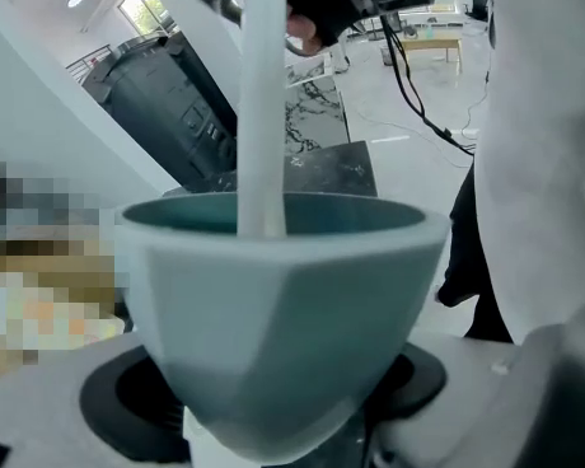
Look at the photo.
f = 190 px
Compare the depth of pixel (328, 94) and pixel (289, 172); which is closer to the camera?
Pixel (289, 172).
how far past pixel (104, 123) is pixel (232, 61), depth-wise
Approximately 45 centimetres.
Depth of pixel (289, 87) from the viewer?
Approximately 68 centimetres.
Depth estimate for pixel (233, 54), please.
Approximately 81 centimetres.
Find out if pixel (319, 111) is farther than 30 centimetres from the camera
Yes.
